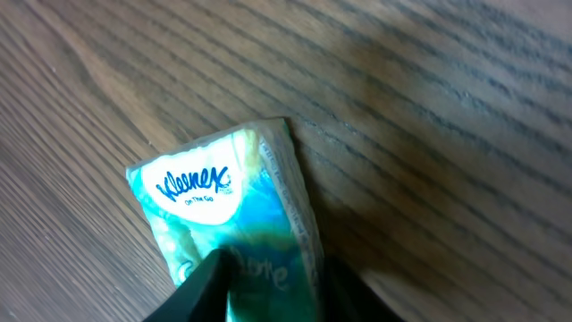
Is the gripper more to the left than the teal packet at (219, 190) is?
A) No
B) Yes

A)

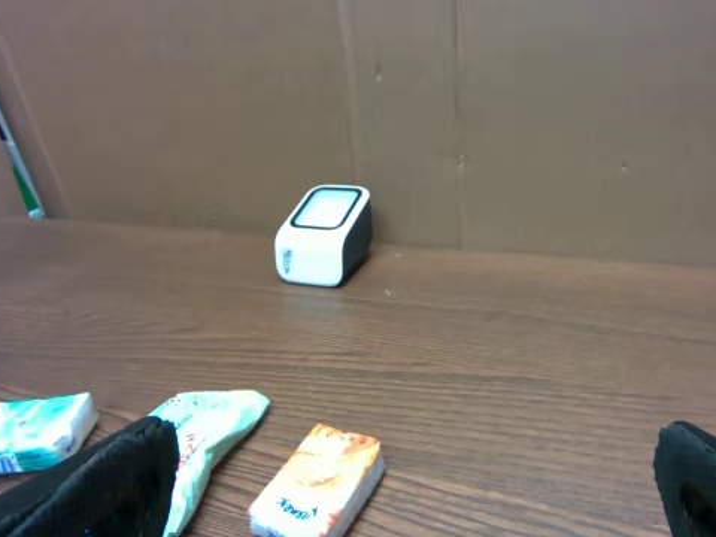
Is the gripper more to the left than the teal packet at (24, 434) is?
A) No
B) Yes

A)

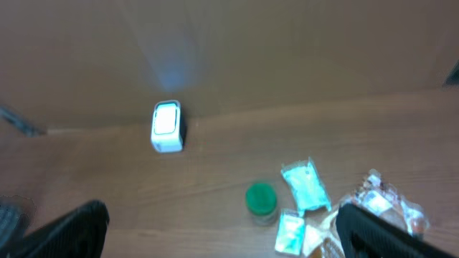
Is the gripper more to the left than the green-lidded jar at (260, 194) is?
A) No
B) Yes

B)

